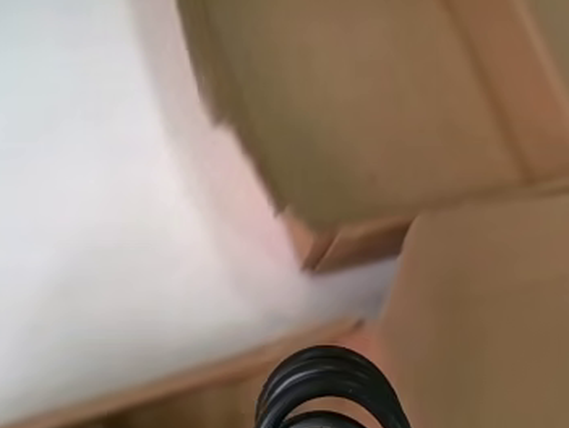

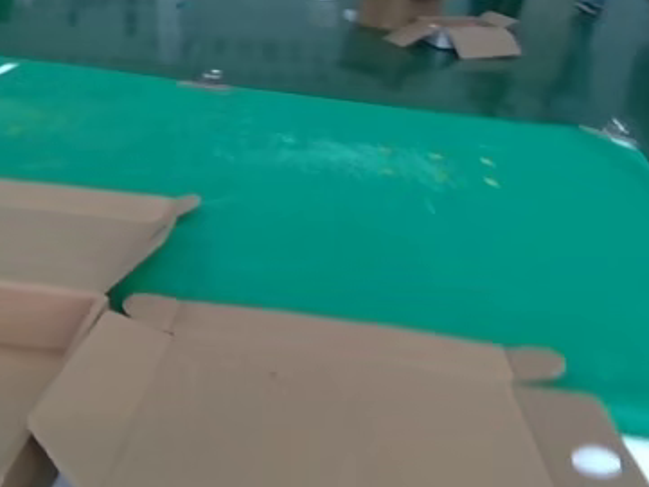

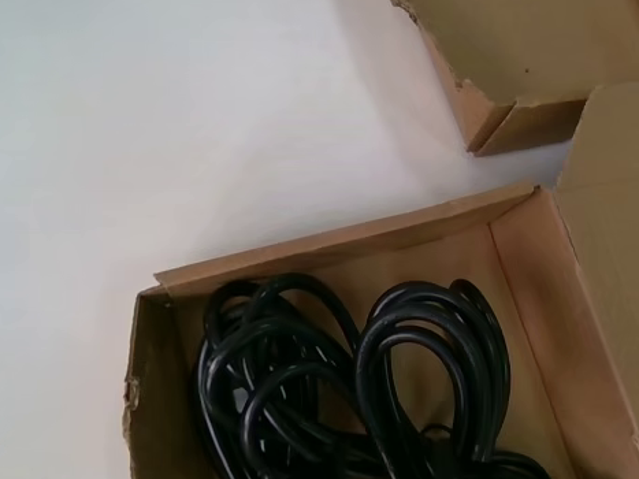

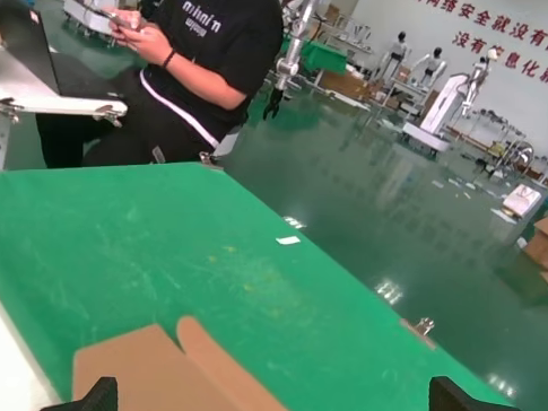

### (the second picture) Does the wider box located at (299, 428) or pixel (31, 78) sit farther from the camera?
Pixel (31, 78).

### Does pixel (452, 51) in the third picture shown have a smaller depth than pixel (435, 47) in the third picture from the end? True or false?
True.

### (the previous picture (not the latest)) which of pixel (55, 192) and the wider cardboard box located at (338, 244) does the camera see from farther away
Pixel (55, 192).

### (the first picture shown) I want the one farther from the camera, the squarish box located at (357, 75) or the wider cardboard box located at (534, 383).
The squarish box.

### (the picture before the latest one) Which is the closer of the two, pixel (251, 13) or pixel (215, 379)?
Pixel (215, 379).

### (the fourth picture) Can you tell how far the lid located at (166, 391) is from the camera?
467 millimeters.

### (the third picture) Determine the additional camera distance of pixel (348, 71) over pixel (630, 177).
52 millimeters.

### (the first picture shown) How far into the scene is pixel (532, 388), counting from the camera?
306 millimeters.

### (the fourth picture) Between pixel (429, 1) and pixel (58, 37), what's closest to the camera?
Pixel (58, 37).

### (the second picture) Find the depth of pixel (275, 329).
496 millimeters.

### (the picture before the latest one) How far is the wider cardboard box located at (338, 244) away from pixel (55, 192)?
150 millimeters.

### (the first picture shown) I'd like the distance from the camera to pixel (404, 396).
281 millimeters.

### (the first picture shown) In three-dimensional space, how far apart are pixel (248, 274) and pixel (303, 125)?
98 millimeters.

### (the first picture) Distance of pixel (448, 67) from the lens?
431 millimeters.

